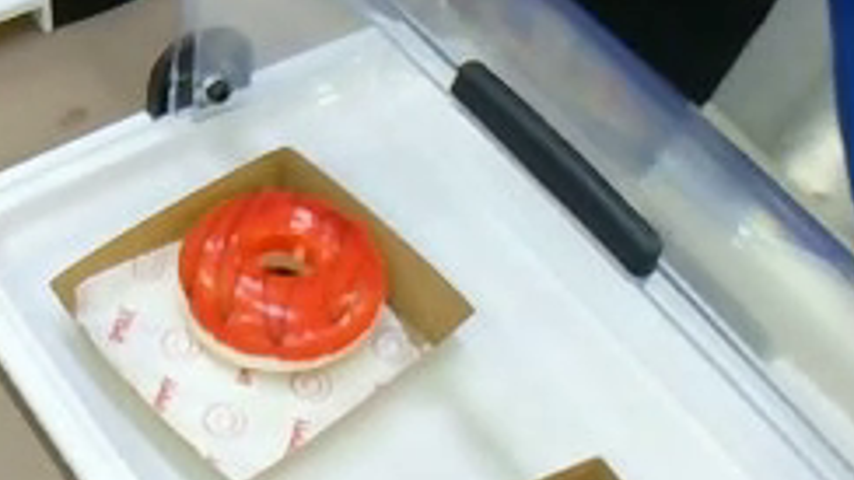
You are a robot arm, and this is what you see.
Question: Which vertical edge of the frame is not the closest one to the red donut, left or right?
Answer: Right.

Question: Rotate the picture 90 degrees clockwise: which edge, bottom or top, is the red donut now closer to?
Answer: Top.

